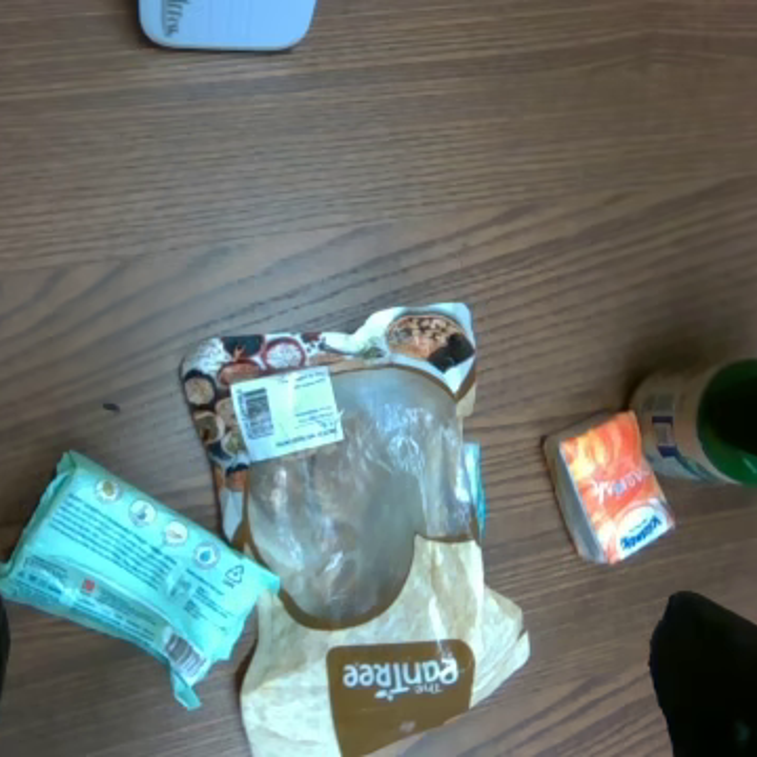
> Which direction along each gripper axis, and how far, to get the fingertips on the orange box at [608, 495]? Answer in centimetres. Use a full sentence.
Move the gripper 15.9 cm right, 15.3 cm down and 24.3 cm forward.
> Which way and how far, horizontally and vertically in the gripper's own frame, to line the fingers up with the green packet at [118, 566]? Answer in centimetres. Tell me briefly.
Go 9.6 cm left and 14.8 cm down.
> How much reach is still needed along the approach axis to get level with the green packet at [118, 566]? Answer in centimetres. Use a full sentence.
Along the tool axis, the green packet at [118, 566] sits beyond the tool tip by 17.8 cm.
